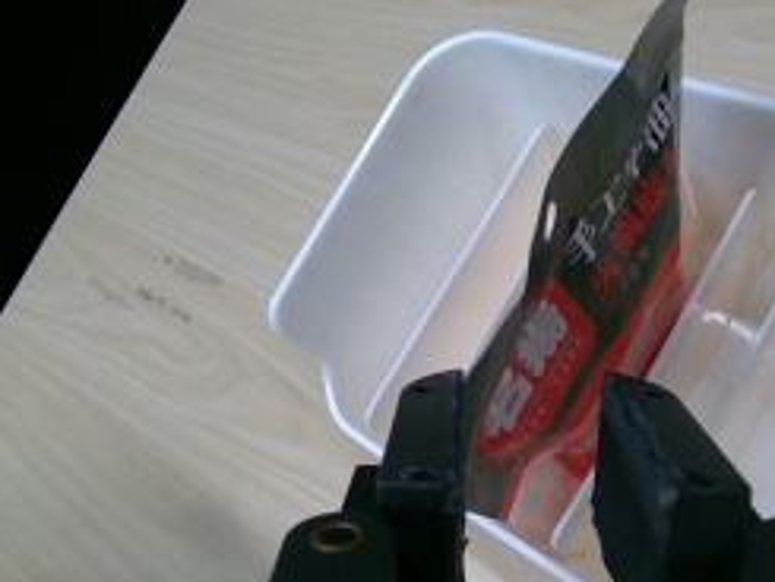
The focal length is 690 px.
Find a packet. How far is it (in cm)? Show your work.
Position in the image: (589, 321)
Edge pixels: (504, 518), (679, 87)
Size in pixels = √((679 - 504)² + (518 - 87)²) = 465 px
True size ≈ 11.1 cm
Distance from the camera = focal length × true size / size in pixels = 690 × 11.1 / 465 = 16.5 cm
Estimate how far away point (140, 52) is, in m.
0.487
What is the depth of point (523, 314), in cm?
14.7
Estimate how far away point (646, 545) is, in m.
0.077
